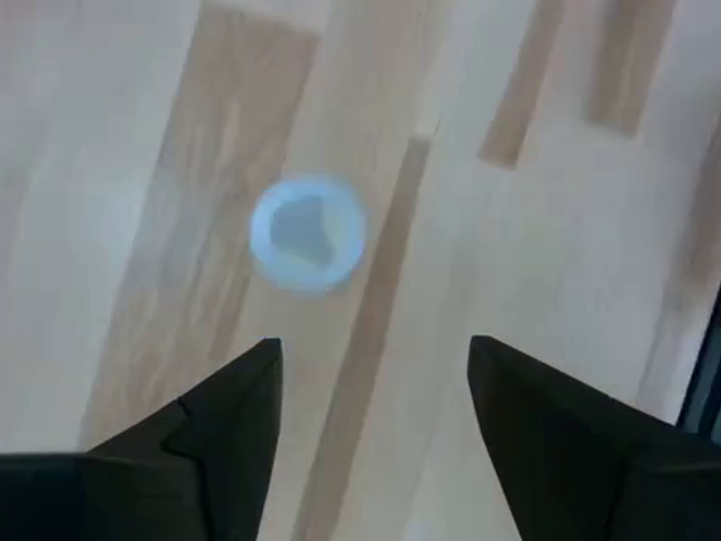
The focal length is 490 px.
the point at (349, 238) z distance from camera: 19.3 centimetres
depth at the point at (539, 505): 7.9 centimetres
depth of the point at (579, 142): 20.2 centimetres
Euclidean the point at (152, 371)–the point at (539, 505): 15.4 centimetres
Euclidean the point at (424, 519)–the point at (208, 104): 18.8 centimetres
the point at (424, 519) depth: 20.2 centimetres
depth to the point at (208, 104): 18.4 centimetres
